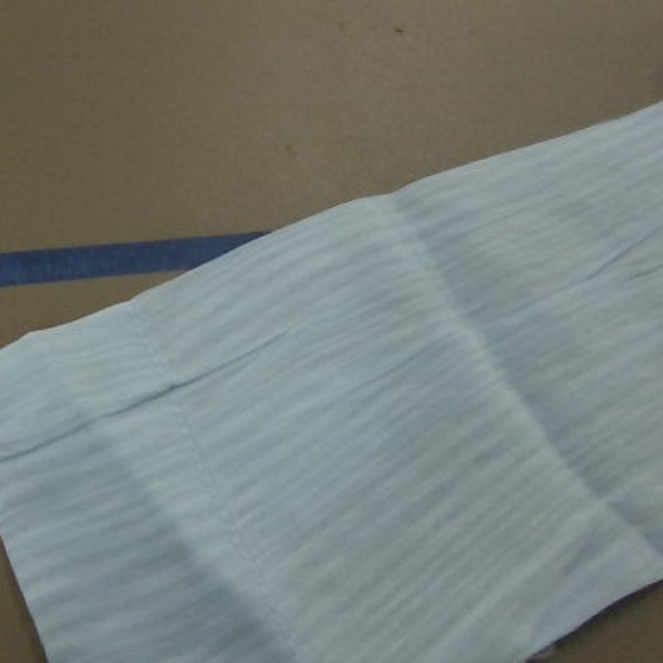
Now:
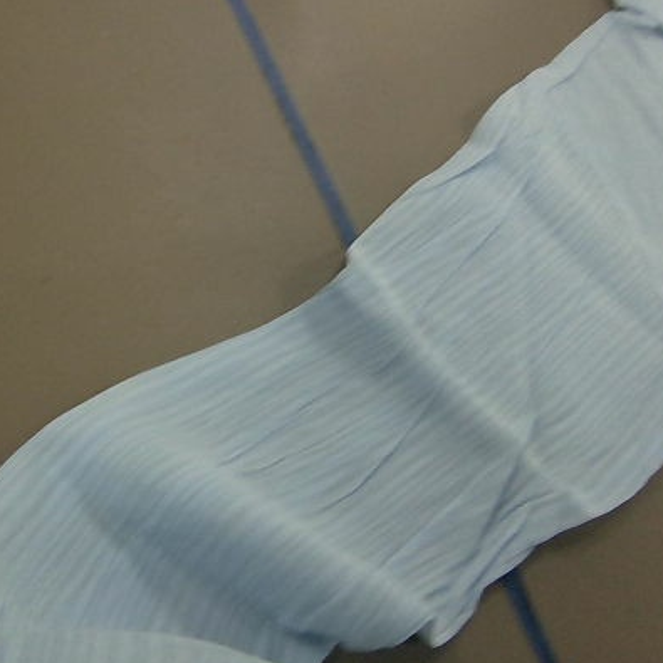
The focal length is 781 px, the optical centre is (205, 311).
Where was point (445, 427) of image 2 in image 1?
out of view
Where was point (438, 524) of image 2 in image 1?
out of view
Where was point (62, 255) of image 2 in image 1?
[407, 18]
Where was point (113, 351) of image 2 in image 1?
[473, 123]
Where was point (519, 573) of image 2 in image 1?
out of view
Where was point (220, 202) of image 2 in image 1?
out of view
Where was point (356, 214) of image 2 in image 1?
out of view
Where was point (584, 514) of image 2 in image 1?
out of view
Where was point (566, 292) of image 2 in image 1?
out of view
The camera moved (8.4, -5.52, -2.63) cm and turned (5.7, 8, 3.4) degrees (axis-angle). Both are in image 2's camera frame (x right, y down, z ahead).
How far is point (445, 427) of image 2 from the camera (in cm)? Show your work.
Match in image 1: out of view, so can't triangulate
Depth ≈ 32.1 cm
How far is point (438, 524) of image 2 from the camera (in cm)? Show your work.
Match in image 1: out of view, so can't triangulate
Depth ≈ 29.6 cm
